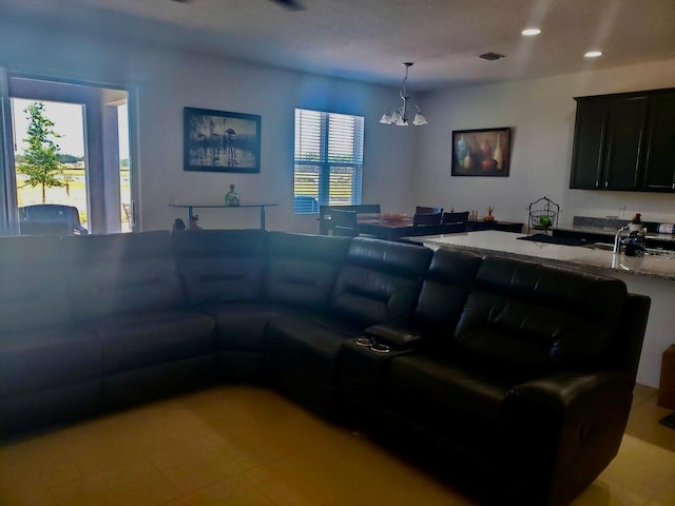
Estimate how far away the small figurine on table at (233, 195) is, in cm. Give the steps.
Endpoints: (232, 183), (232, 206)
Real size ≈ 26.9 cm
Size in pixels = 206 - 183 = 23 px
Focal length ≈ 490 px
Depth = focal length × real size / size in pixels = 490 × 26.9 / 23 = 573.1 cm
